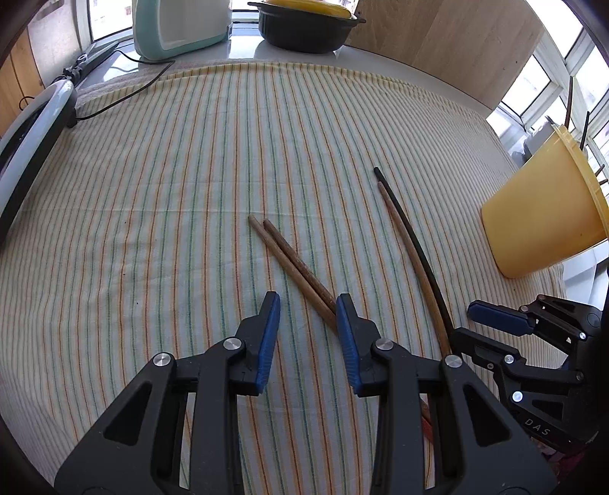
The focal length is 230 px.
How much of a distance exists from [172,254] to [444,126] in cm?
36.3

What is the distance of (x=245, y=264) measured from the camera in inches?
5.19

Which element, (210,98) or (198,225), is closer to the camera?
(198,225)

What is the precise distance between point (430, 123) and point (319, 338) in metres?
0.301

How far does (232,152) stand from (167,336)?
13.3 centimetres

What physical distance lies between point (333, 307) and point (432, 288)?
7.9 centimetres

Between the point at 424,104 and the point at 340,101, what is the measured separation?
166 mm

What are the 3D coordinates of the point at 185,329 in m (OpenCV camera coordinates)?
(-0.065, 0.048, 0.109)

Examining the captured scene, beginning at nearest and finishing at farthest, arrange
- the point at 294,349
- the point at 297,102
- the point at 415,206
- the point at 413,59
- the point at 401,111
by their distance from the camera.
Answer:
the point at 294,349
the point at 415,206
the point at 297,102
the point at 401,111
the point at 413,59

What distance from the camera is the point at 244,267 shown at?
0.429ft

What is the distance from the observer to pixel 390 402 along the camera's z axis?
0.052m

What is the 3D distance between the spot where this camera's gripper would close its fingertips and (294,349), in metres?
0.028

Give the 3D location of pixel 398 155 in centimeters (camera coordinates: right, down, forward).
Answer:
(9.0, -8.3, 20.4)

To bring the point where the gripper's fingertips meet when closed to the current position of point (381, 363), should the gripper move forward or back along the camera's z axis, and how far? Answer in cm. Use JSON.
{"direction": "back", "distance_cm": 6.0}

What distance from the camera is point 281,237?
141 mm

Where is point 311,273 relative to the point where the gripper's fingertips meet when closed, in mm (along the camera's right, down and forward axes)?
(4, -16, 5)

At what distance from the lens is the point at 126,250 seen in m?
0.116

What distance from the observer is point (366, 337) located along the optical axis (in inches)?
3.32

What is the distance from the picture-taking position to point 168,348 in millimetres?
102

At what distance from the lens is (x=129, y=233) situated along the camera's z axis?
0.120 metres

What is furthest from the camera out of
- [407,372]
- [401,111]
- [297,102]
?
[401,111]

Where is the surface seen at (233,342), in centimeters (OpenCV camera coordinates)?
(-2.6, 3.7, 7.8)

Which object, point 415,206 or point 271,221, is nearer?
point 271,221

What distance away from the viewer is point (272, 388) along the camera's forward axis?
10.7cm

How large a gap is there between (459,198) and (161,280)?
266mm

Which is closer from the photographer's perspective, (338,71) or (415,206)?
(415,206)

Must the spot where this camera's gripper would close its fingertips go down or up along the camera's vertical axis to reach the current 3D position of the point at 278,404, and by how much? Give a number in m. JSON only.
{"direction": "down", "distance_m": 0.053}
